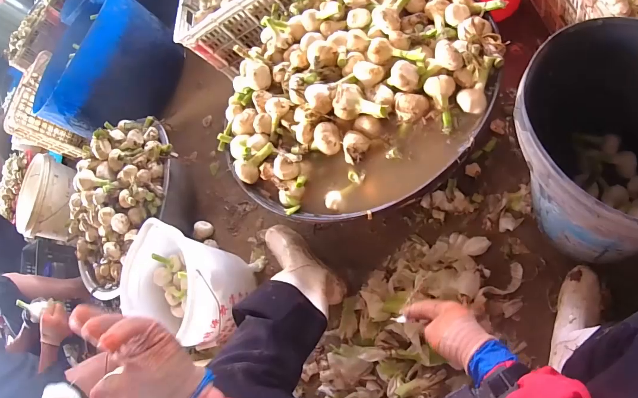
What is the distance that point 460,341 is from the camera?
0.389m

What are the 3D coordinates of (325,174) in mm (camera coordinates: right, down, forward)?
(12, -44, 674)

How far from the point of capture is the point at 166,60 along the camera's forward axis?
51.95 inches

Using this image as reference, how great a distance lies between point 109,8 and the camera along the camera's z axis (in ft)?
3.501

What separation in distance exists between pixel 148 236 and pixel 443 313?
65.7 cm

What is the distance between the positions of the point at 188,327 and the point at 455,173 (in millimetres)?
620

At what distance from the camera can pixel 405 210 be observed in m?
0.754

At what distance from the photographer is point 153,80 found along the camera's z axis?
4.208 ft

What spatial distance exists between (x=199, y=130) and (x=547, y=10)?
1.109 metres

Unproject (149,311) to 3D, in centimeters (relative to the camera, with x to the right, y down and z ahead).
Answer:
(-41.2, 25.8, 78.6)

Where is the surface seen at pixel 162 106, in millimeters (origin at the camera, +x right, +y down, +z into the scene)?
(-625, -367, 1335)

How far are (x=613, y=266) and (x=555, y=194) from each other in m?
0.344

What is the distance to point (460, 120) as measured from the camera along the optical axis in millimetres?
572

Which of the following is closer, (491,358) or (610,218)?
(610,218)

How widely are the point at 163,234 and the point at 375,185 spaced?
0.492 metres

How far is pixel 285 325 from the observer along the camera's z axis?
54.6cm

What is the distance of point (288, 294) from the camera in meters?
0.623

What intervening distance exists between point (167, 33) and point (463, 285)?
4.737 feet

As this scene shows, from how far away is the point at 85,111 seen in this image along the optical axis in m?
1.150
